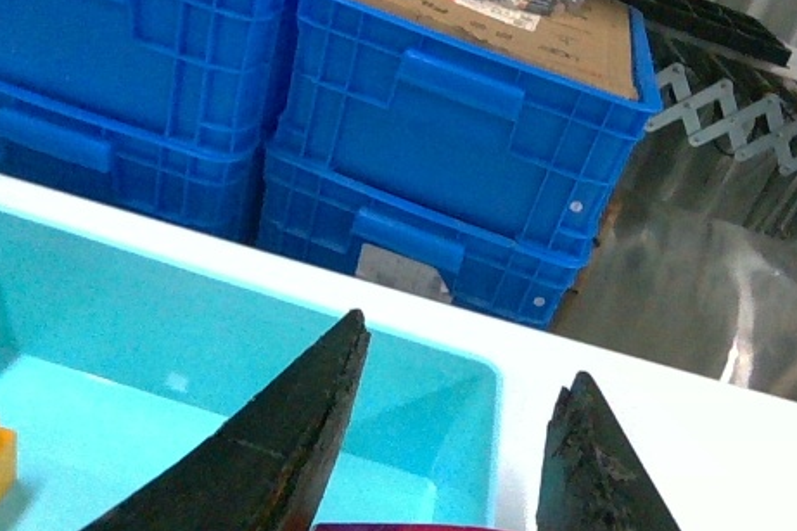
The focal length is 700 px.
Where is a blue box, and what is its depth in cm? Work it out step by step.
Pixel: (509, 147)
Edges: (292, 69), (636, 140)
Span in the image = √((636 - 292)² + (140 - 69)²) = 351 px
Real span ≈ 29.0 cm
Distance from the camera = focal length × real span / span in the image = 700 × 29.0 / 351 = 57.8 cm
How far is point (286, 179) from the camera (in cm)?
62.6
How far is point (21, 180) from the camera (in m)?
0.555
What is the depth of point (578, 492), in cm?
7.8
